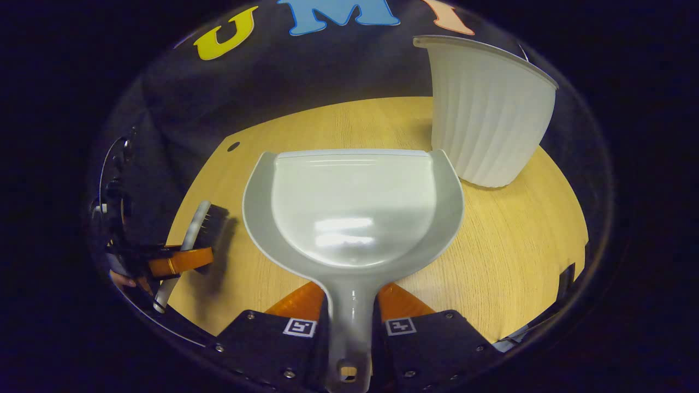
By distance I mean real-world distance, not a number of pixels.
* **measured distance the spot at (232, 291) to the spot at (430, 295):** 0.218 meters
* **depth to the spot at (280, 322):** 0.068 meters
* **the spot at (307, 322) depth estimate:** 0.070 meters
